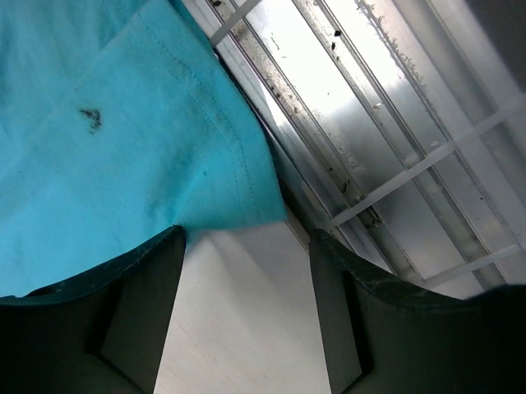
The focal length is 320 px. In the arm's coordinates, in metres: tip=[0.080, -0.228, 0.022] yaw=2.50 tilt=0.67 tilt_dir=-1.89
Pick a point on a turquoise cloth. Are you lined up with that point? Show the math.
Turquoise cloth: pixel (130, 137)
Going straight down, the gripper lands at: (253, 226)
Offset right in the image ~ -0.056 m
Offset up in the image ~ 0.045 m
Image right, in the arm's axes = (cos(yaw), sin(yaw)) = (cos(2.50), sin(2.50)) = (-0.801, 0.598)
Image up, in the arm's axes = (-sin(yaw), cos(yaw)) = (-0.598, -0.801)
Move = offset right * image right + offset up * image up = -0.056 * (-0.801, 0.598) + 0.045 * (-0.598, -0.801) = (0.018, -0.070) m
Target = tip + move = (0.080, -0.228) + (0.018, -0.070) = (0.098, -0.298) m
Length of the move = sqrt(0.018**2 + (-0.070)**2) = 0.072 m
Lined up (within 0.02 m)? 0.072 >= 0.02, so no
